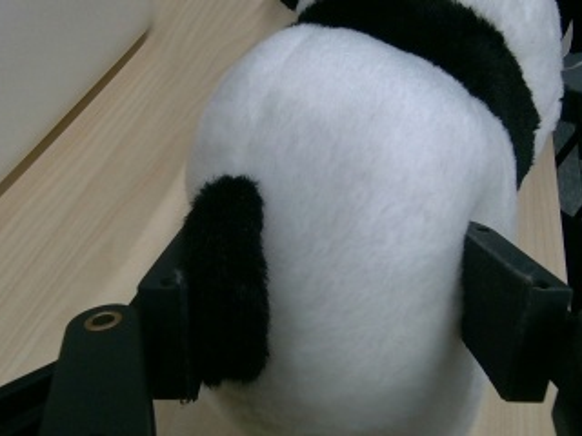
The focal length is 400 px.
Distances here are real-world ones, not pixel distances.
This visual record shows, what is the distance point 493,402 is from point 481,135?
0.495 feet

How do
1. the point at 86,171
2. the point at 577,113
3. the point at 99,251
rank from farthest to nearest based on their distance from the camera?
the point at 577,113
the point at 86,171
the point at 99,251

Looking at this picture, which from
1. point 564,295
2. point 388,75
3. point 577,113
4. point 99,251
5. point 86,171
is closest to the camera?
point 564,295

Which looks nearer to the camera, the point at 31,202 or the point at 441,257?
the point at 441,257

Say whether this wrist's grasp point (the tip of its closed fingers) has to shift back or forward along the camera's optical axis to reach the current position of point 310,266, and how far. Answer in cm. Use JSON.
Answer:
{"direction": "back", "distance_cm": 3.3}

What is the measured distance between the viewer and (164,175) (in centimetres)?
24.3

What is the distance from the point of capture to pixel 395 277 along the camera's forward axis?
0.079 metres

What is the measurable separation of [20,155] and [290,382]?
22.4 cm

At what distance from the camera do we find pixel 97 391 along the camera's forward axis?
0.167ft

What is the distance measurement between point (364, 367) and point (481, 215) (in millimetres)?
46

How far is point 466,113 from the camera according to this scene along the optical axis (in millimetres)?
100

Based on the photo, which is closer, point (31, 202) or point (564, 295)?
point (564, 295)

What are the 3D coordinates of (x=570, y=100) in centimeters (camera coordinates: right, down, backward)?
(96.0, -40.4, -132.8)

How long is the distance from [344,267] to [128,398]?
44 millimetres

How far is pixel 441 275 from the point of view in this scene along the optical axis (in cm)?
8.3

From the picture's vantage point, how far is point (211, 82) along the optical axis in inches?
11.44

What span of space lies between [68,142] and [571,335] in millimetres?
273

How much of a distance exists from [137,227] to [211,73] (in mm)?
138

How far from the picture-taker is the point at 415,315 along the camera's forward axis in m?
0.081

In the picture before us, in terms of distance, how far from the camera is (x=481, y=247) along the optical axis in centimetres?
8.0

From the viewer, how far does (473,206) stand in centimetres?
9.0

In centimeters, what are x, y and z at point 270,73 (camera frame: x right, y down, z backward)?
(-0.5, -3.2, -8.6)

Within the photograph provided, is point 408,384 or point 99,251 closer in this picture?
point 408,384

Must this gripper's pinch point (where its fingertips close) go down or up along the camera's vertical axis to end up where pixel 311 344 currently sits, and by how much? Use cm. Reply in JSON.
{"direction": "down", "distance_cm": 1.9}

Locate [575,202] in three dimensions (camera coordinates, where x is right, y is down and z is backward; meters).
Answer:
(0.813, -0.044, -1.103)

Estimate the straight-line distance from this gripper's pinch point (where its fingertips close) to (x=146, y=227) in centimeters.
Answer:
14.4

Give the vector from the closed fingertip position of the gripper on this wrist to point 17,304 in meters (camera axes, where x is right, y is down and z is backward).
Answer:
(-0.147, 0.036, -0.082)
